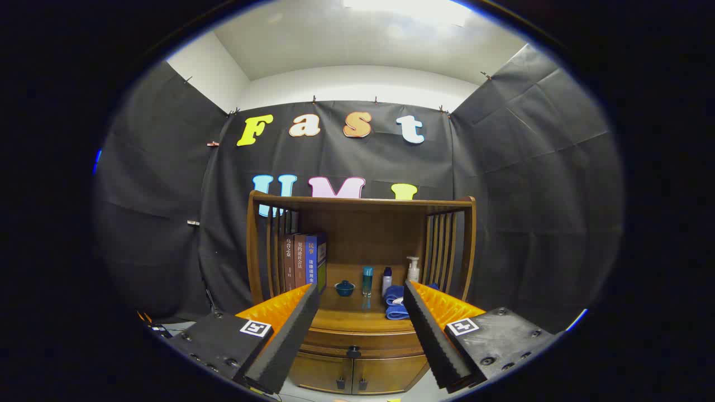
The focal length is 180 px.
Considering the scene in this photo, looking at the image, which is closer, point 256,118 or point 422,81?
point 256,118

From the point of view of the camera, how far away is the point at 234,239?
104.9cm

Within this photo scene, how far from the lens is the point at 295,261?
0.564m

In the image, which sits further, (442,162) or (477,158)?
(442,162)

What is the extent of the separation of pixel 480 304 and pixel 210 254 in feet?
6.157

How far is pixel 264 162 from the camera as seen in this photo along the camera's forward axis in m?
1.171

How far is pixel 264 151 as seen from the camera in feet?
3.895

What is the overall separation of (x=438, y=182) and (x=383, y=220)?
676 millimetres

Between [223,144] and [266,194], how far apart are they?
4.300ft

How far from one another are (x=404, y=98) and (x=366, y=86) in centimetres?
41.9

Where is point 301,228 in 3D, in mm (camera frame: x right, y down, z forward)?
(-259, 97, 756)

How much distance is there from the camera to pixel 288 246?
0.571 m

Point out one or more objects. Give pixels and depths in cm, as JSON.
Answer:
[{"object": "small blue lidded pot", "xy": [344, 288], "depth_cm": 59.6}, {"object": "pump bottle", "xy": [413, 269], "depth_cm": 63.7}, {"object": "folded blue cloth", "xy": [392, 309], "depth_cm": 43.8}, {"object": "white-and-blue bottle", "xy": [386, 280], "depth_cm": 61.4}, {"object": "brown wooden cabinet", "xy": [357, 335], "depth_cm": 35.5}]

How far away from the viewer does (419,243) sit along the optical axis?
0.739 m

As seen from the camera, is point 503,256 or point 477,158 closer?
point 503,256

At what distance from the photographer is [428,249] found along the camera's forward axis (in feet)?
2.349

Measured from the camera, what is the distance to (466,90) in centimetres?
145.2

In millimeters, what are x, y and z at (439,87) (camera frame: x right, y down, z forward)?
(871, -1565, 1476)
